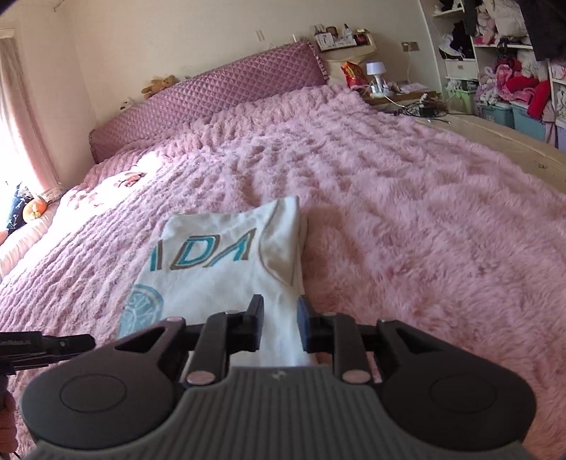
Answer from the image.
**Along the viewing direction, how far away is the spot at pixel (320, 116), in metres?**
I'd say 1.129 m.

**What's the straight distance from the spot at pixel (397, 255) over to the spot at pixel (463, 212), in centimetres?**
My estimate is 10.8 cm.

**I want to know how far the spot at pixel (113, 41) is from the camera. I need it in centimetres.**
About 155.9 cm from the camera.

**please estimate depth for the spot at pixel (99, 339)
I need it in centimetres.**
Estimated at 28.5 cm.

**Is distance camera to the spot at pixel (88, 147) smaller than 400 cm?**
Yep.

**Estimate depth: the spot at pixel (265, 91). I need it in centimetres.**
Estimated at 169.2 cm.

